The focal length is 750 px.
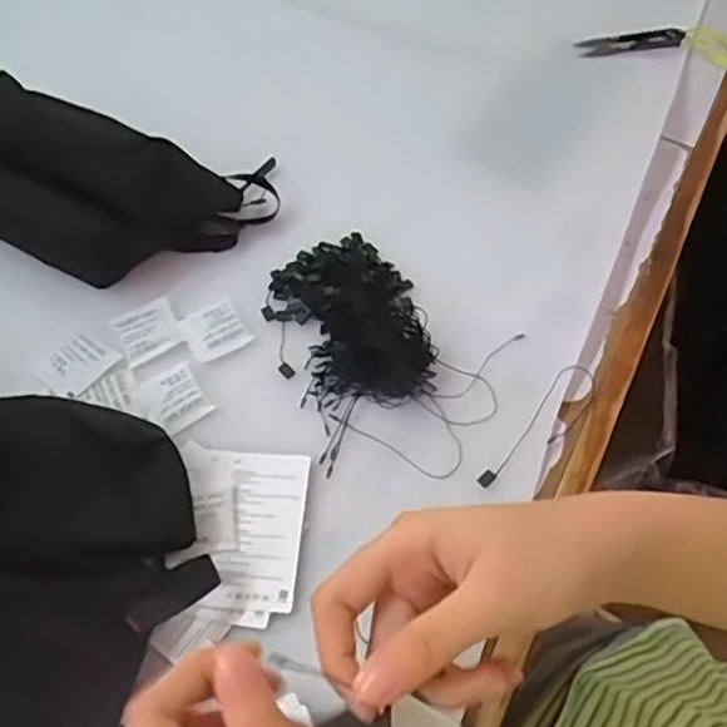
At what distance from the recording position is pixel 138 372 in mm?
464

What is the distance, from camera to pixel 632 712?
0.387 metres

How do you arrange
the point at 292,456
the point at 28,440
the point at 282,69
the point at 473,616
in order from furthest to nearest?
the point at 282,69
the point at 292,456
the point at 28,440
the point at 473,616

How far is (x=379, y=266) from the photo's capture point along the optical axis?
0.510 metres

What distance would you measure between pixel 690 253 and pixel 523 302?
0.337m

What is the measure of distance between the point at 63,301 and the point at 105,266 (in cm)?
3.8

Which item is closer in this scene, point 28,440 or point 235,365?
point 28,440

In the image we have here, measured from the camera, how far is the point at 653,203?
0.580m

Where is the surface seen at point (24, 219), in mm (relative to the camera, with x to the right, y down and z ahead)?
(-221, -94, 489)

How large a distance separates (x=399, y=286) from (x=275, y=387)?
0.109 metres

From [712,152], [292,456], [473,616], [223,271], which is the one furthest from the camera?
[712,152]

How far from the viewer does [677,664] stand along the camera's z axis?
16.23 inches

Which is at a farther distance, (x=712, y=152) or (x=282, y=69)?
(x=282, y=69)

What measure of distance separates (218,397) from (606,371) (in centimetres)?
24.9

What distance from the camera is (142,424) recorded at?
439mm

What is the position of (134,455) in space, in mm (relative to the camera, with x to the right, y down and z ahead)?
(-126, 51, 411)

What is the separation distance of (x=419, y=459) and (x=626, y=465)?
29.9 cm

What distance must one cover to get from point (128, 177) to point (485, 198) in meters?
0.252

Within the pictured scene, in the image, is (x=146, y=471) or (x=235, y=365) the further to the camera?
(x=235, y=365)

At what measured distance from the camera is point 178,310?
1.609ft

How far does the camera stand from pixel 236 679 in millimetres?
254

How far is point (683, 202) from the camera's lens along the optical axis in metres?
0.556

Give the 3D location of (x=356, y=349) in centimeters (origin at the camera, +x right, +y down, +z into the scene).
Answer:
(-0.4, -0.9, 47.3)
